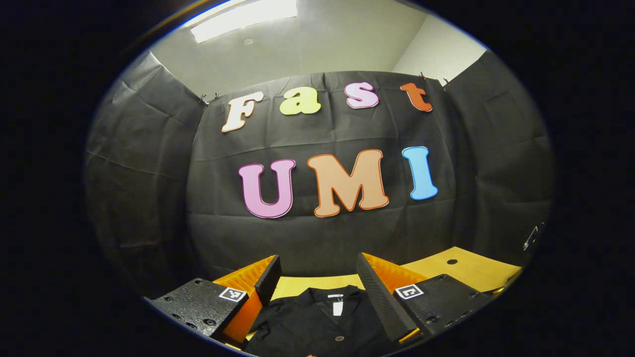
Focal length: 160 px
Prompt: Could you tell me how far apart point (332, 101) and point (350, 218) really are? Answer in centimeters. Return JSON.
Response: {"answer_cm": 67}

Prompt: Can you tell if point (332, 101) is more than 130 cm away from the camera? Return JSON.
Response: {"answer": false}

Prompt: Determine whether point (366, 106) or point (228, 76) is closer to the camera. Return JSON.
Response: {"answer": "point (366, 106)"}

